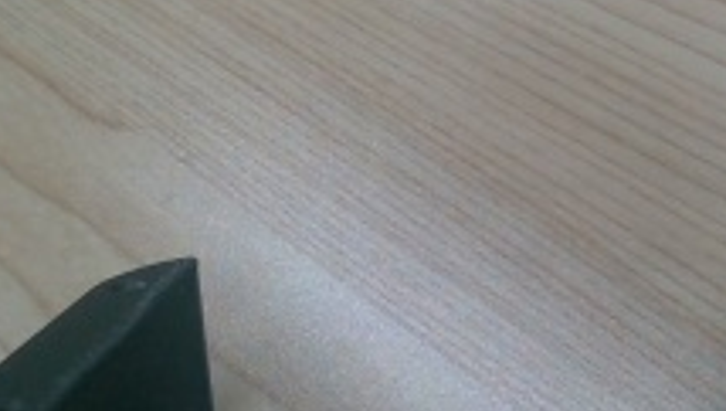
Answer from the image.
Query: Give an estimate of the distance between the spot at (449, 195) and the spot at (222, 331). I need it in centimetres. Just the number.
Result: 4.0
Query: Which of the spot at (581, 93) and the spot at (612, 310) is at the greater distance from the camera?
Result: spot at (581, 93)
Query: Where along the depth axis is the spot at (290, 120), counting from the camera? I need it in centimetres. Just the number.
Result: 12.7
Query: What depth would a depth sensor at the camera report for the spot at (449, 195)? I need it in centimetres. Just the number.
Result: 11.6
